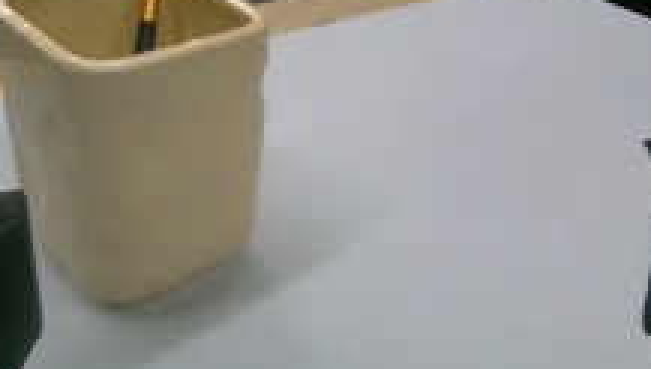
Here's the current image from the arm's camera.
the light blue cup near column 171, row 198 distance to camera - No light blue cup in this image
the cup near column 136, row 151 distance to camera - 21.2 cm
